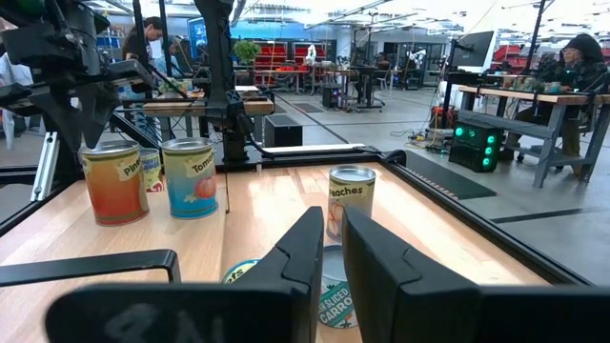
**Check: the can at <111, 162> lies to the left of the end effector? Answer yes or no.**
Yes

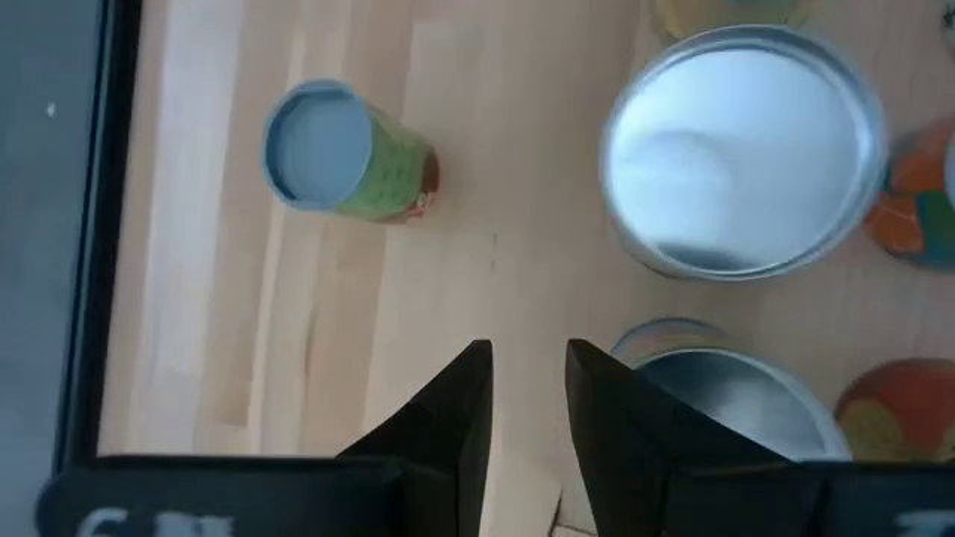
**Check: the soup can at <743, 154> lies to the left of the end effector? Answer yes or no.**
No

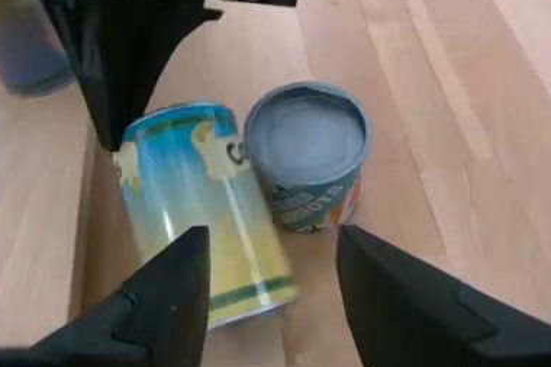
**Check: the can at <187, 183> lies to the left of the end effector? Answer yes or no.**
Yes

